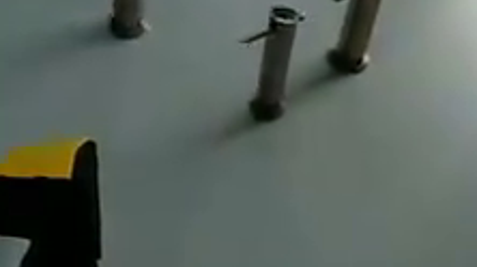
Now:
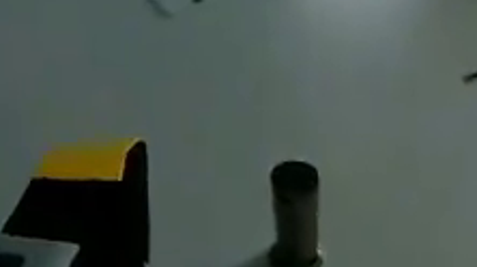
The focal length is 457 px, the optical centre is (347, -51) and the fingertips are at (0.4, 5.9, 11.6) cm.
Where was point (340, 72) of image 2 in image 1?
out of view
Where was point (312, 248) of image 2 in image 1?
[136, 18]
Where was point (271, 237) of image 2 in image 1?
[115, 13]
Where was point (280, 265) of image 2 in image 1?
[114, 27]
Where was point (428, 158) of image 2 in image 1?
out of view
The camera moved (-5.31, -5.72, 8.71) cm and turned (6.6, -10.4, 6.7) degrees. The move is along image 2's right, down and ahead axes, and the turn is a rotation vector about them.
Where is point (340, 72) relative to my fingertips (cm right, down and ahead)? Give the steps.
In image 1: out of view, so can't triangulate
Depth by eye ≈ 34.2 cm
Right of the camera ≈ -0.5 cm
Down from the camera ≈ 9.4 cm
Offset = (right, down, depth) − fingertips = (-0.5, 9.4, 34.2) − (0.4, 5.9, 11.6) = (-0.9, 3.5, 22.6) cm
Is that point where the fingertips would close? no
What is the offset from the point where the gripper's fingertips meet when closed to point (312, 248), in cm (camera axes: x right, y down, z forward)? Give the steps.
In image 1: (136, 18)
Lens distortion: too large to triangulate
Depth by eye ≈ 17.3 cm
Right of the camera ≈ -1.5 cm
Down from the camera ≈ 13.4 cm
Offset = (right, down, depth) − fingertips = (-1.5, 13.4, 17.3) − (0.4, 5.9, 11.6) = (-1.9, 7.5, 5.7) cm
Is that point where the fingertips would close? no
